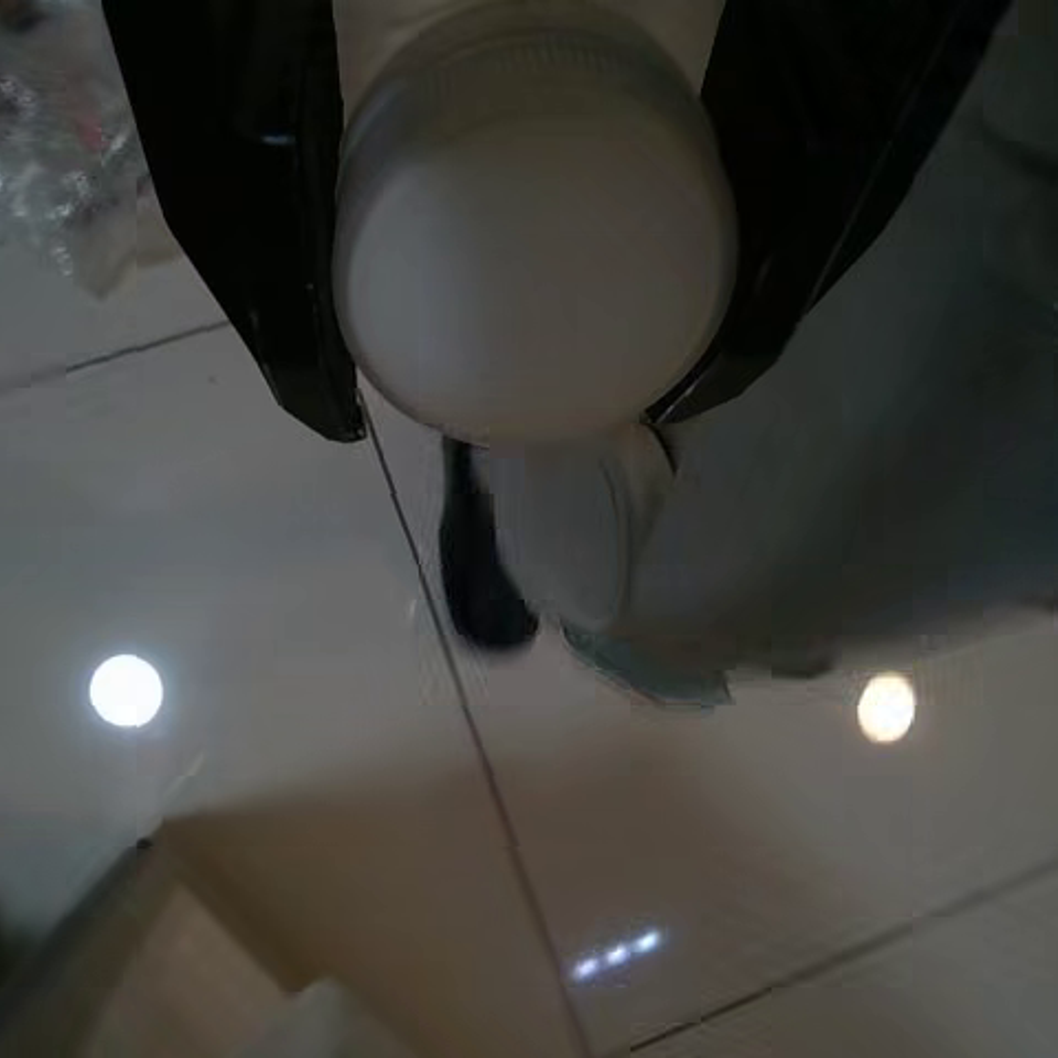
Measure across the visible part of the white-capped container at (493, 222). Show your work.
True size ≈ 3.3 cm
Edge pixels: (338, 222), (735, 222)
Apparent size = 735 − 338 = 397 px
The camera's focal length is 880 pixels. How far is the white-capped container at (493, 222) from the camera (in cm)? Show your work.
Depth = focal length × true size / apparent size = 880 × 3.3 / 397 = 7.3 cm
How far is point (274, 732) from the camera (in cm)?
58.7
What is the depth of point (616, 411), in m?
0.083
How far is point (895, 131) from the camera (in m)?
0.067
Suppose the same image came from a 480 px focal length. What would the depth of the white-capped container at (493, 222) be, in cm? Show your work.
Depth = focal length × true size / apparent size = 480 × 3.3 / 397 = 4.0 cm
